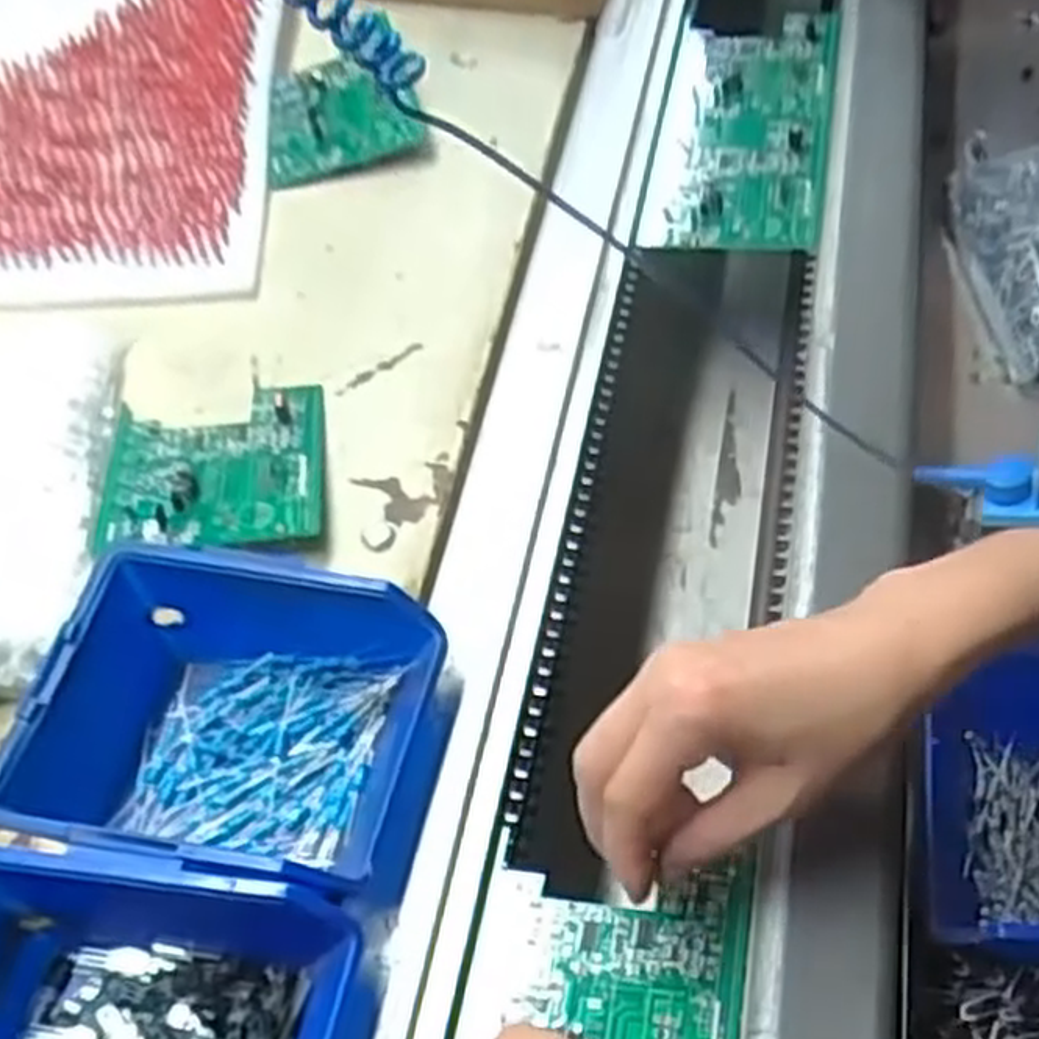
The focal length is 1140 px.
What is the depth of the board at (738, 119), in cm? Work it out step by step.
Edges: (790, 14), (790, 253)
True size ≈ 13.8 cm
Size in the image = 253 - 14 = 239 px
Depth = focal length · true size / size in the image = 1140 · 13.8 / 239 = 65.8 cm
